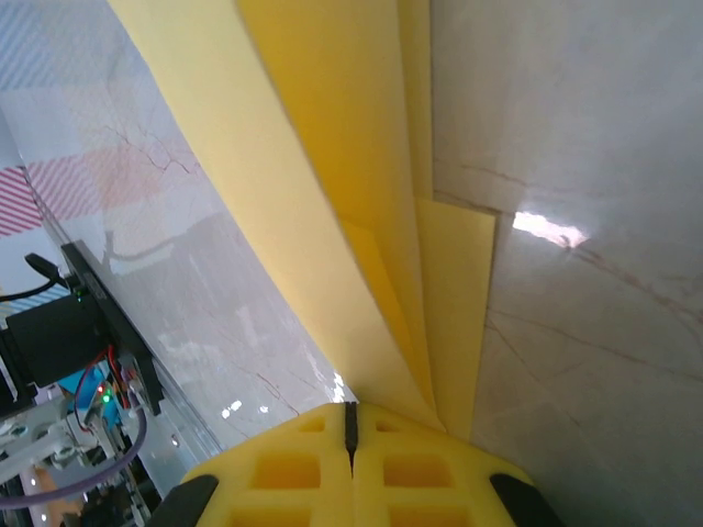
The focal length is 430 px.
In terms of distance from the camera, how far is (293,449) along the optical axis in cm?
7.0

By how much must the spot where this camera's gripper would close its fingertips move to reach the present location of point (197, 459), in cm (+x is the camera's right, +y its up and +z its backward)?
(-10.7, -10.2, -20.9)

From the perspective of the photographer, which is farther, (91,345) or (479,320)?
(91,345)

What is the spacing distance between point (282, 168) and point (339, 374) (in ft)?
0.148

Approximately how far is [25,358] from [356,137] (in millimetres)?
357

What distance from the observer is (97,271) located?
0.348 metres

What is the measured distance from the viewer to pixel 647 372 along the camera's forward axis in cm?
4.5

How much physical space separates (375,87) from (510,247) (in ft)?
0.085

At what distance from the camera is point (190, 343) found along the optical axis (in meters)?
0.194

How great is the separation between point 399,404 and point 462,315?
26 mm

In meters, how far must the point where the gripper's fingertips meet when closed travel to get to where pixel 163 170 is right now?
0.099

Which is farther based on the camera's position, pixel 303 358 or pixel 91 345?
pixel 91 345

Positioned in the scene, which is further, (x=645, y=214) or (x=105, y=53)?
(x=105, y=53)

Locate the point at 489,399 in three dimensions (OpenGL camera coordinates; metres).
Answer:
(0.021, -0.020, -0.064)

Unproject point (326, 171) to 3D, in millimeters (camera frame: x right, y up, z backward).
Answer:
(-3, 13, -62)

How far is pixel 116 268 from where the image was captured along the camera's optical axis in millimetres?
269

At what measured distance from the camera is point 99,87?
15.8 cm

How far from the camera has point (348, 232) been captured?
0.065 metres

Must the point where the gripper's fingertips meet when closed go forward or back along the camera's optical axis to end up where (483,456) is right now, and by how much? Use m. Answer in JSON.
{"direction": "back", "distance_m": 0.025}

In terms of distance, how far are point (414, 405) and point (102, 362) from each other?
37.3 cm

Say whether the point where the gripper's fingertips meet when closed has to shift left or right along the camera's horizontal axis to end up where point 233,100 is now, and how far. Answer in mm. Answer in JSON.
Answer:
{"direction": "left", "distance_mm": 20}

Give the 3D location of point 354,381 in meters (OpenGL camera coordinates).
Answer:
(0.002, -0.024, -0.087)

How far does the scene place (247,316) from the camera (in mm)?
127

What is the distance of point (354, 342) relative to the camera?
79mm

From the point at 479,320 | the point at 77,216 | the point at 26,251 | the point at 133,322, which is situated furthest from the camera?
the point at 26,251

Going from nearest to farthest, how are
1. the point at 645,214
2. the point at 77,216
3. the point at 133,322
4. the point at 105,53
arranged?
the point at 645,214, the point at 105,53, the point at 133,322, the point at 77,216

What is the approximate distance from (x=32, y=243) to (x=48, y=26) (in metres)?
0.506
